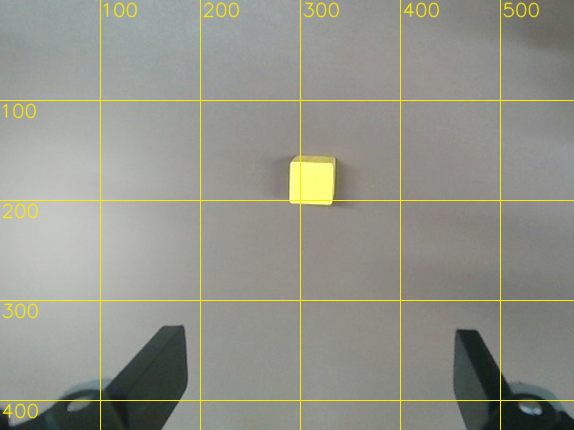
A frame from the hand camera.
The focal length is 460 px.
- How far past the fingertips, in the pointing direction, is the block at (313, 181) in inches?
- 14.3 in.
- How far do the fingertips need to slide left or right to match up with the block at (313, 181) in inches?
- Left by 1.3 in.
